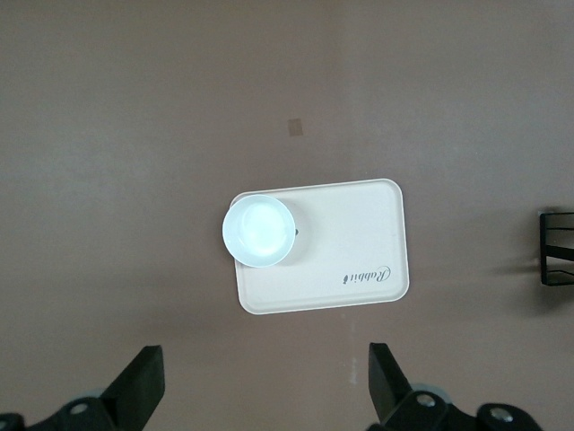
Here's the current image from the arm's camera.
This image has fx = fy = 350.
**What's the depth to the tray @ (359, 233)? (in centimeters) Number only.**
62.2

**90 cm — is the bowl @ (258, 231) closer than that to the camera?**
Yep

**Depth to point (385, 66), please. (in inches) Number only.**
23.9

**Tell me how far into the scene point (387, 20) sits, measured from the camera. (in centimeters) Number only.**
60.2

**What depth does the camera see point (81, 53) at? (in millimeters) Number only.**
608

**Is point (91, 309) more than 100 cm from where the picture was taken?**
Nope

